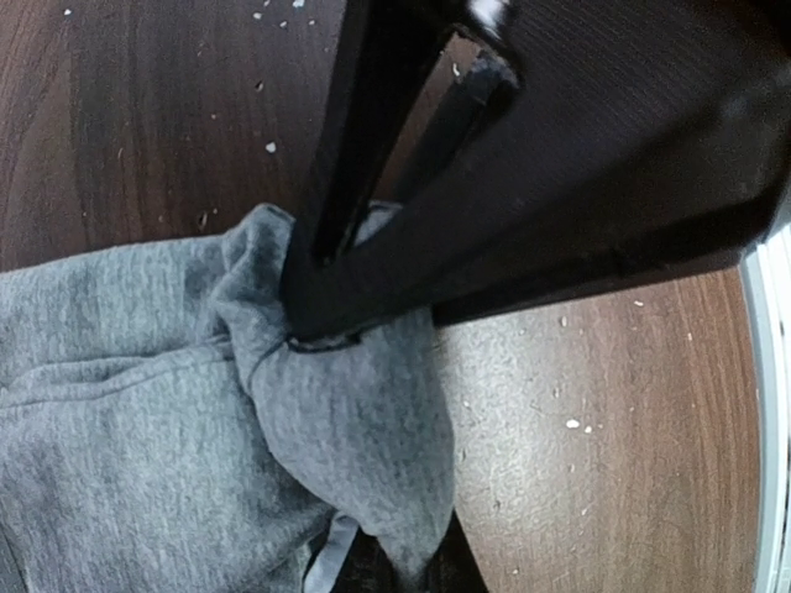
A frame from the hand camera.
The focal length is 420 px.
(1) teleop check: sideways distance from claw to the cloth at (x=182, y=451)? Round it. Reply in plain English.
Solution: That's 5 centimetres to the left.
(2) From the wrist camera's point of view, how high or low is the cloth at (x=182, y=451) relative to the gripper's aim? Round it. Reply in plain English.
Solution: Approximately 3 centimetres up.
